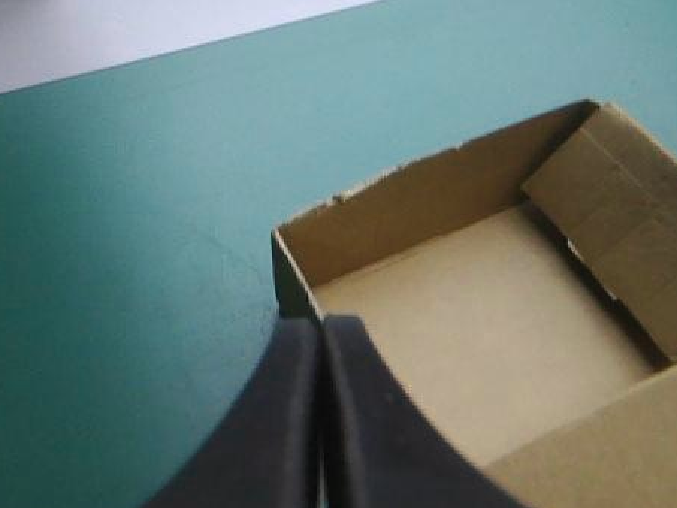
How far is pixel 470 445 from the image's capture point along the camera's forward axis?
0.447 meters

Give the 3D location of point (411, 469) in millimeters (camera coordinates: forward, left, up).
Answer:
(78, -7, -21)

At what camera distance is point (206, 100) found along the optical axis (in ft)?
1.937

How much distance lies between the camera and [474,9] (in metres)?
0.669

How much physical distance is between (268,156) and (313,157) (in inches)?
1.36

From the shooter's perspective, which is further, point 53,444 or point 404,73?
point 404,73

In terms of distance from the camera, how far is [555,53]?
64.0 centimetres

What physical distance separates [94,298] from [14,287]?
5.5cm

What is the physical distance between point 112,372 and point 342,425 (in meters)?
0.402

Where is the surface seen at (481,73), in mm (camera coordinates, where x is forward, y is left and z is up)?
(621, -122, 153)

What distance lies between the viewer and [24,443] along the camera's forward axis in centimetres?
43.7

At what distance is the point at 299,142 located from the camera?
56.9 cm

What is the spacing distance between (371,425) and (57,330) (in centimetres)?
43.1

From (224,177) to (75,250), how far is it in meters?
0.118

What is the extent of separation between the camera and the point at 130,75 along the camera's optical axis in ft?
1.979

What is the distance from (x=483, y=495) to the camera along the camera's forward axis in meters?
0.073

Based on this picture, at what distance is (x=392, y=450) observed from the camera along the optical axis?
0.081 meters

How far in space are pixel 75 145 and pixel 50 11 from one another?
2.821ft

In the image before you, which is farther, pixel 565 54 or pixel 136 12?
pixel 136 12

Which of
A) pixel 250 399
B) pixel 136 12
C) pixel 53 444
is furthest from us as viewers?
pixel 136 12

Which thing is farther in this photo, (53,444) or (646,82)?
(646,82)

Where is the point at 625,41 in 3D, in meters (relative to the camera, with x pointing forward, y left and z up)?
(0.653, -0.254, 0.189)

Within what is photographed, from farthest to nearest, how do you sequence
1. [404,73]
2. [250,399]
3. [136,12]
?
[136,12] > [404,73] > [250,399]
